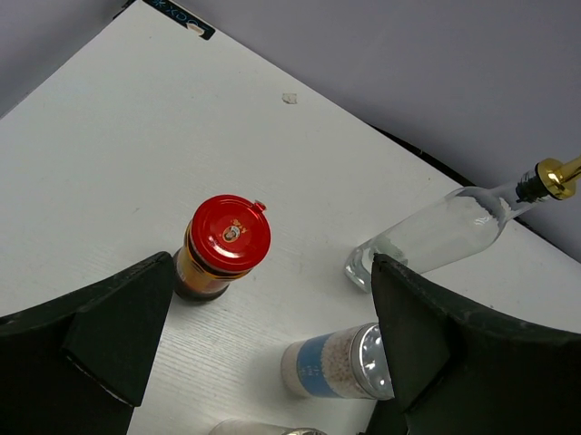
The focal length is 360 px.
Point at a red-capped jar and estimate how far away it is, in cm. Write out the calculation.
Position in the image: (227, 239)
Edge pixels: (185, 234), (256, 265)
Span in pixels = √((256 - 185)² + (265 - 234)²) = 77 px
Physical span ≈ 6.0 cm
Depth = focal length × physical span / span in pixels = 360 × 6.0 / 77 = 28.1 cm
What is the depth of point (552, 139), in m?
0.582
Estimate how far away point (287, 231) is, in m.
0.469
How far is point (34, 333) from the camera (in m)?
0.067
